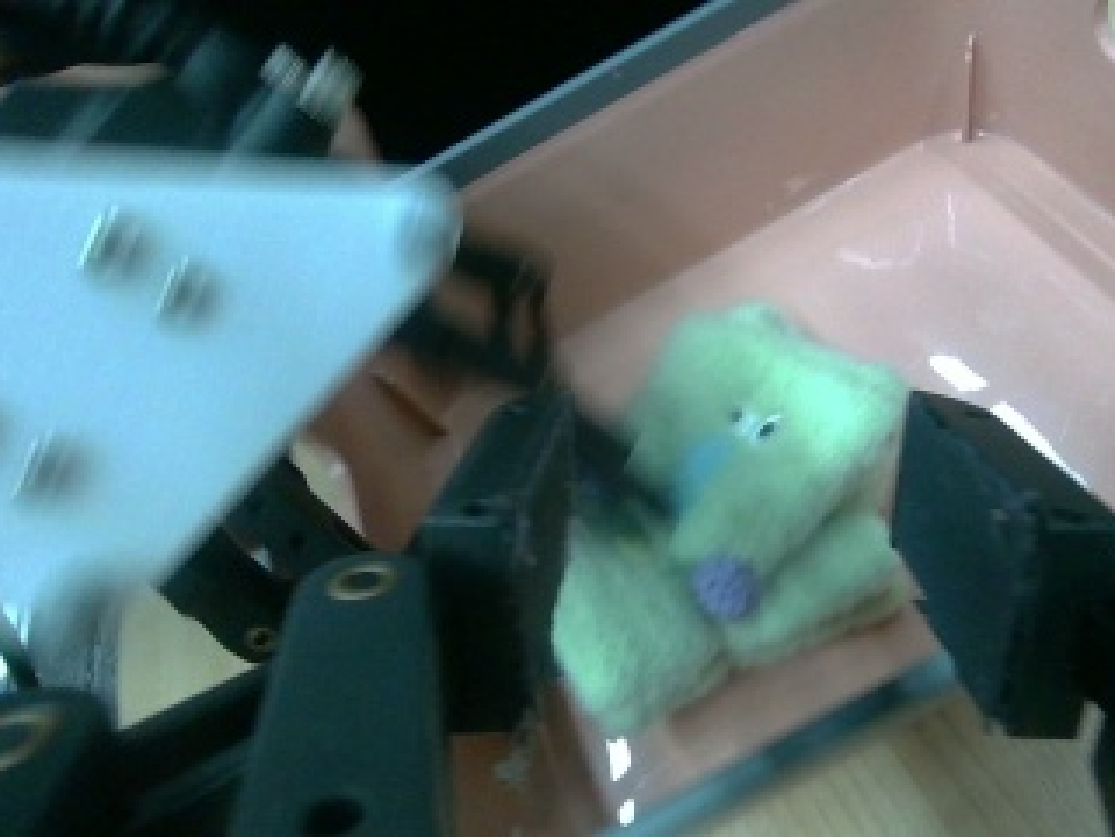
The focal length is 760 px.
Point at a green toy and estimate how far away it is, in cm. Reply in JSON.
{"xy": [702, 594], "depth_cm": 18.0}
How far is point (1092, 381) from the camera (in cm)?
22.3
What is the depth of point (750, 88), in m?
0.25
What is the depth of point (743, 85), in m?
0.24
